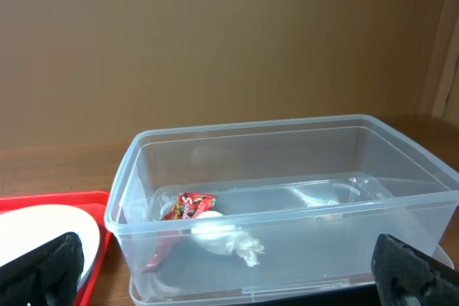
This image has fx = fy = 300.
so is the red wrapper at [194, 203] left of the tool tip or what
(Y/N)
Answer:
Y.
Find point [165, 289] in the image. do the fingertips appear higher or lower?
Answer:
Higher.
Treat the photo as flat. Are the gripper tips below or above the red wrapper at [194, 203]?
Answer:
Below.
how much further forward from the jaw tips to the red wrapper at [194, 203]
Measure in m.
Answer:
~0.247 m.
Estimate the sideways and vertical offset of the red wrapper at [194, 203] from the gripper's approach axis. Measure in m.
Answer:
Left: 0.044 m, down: 0.169 m.
